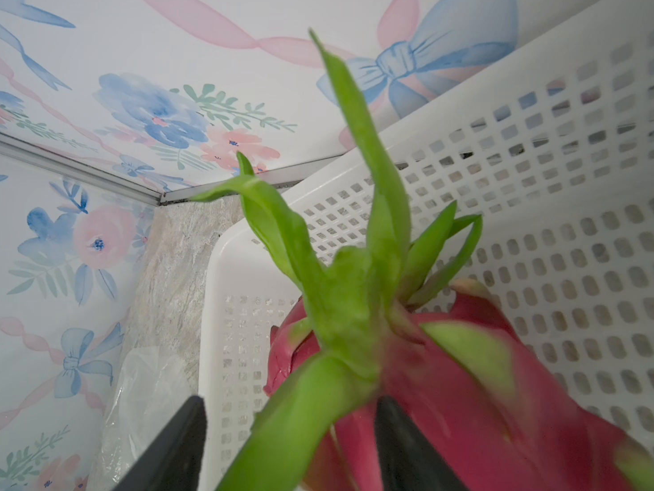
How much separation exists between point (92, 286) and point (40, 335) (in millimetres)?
128

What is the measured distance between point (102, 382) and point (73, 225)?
348 mm

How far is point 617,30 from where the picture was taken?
0.14 meters

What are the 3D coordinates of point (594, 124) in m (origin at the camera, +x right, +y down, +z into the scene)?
(0.133, -0.057, 0.167)

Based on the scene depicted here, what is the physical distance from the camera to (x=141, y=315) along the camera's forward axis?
593 millimetres

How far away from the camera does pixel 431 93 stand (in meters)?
0.24

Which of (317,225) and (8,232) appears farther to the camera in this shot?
(8,232)

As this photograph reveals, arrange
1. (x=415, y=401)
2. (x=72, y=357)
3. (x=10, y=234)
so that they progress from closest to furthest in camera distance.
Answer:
(x=415, y=401) < (x=10, y=234) < (x=72, y=357)

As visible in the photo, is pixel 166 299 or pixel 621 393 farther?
pixel 166 299

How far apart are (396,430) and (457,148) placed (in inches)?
5.92

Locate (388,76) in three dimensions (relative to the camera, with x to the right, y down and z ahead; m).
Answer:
(0.045, -0.120, 0.233)

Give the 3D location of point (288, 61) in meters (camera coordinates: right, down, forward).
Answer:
(-0.032, -0.136, 0.234)

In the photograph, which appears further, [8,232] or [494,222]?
[8,232]

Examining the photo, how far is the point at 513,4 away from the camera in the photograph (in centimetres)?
17.3

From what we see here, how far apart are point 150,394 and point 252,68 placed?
20.78 inches

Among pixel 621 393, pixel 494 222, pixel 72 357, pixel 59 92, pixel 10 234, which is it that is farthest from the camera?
pixel 72 357

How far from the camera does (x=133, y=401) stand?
0.53 metres

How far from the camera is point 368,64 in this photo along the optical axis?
22.5cm

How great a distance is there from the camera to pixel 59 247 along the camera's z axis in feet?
1.92

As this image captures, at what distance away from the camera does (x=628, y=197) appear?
197 millimetres

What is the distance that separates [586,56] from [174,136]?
1.341 ft

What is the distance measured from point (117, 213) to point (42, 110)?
0.31 m

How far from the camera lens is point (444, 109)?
0.549 ft
